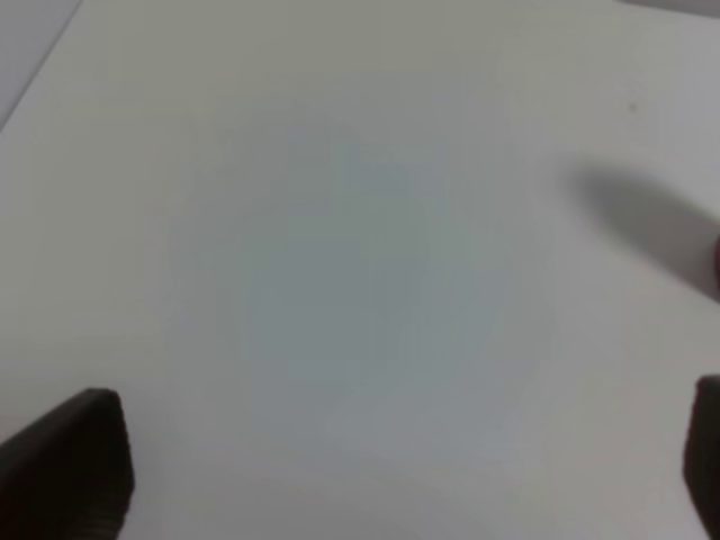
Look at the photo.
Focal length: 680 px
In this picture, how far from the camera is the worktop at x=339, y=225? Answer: It's about 0.425 meters away.
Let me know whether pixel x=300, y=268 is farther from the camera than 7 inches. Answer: Yes
